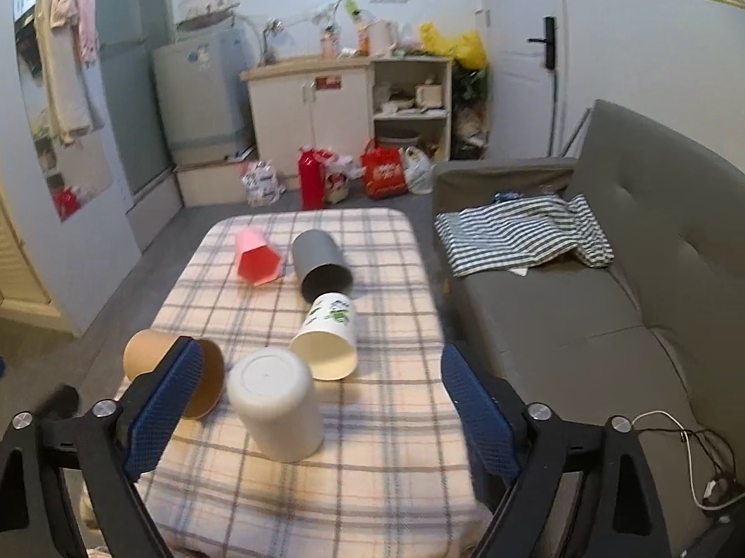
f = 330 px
Q1. Flicking between left and right images of a stereo camera here, which would appear to jump more: the pink hexagonal cup at pixel x=259, y=264 or the white cup at pixel x=324, y=344?
A1. The white cup

Q2. To slide the brown paper cup at pixel x=146, y=348 until it touches the grey cup at pixel x=310, y=245, which way, left or right, must the brown paper cup at pixel x=146, y=348 be pushed as seen in the image?
A2. Right

Q3. In photo terms, if a rope tied to the pink hexagonal cup at pixel x=259, y=264 is pulled leftwards, does the pink hexagonal cup at pixel x=259, y=264 move away from the centre or toward the centre?
A3. Away from the centre

Q4. If this image loads line by line from the top down, which of the grey cup at pixel x=310, y=245 or the white cup at pixel x=324, y=344 appears on screen first?
A4. The grey cup

Q5. Would the pink hexagonal cup at pixel x=259, y=264 need a longer hook than the white cup at pixel x=324, y=344 to pull it in to the camera?
A5. Yes

Q6. In the horizontal range covered by the brown paper cup at pixel x=146, y=348 and the white cup at pixel x=324, y=344, is the white cup at pixel x=324, y=344 at the right or left end?
A6. Right

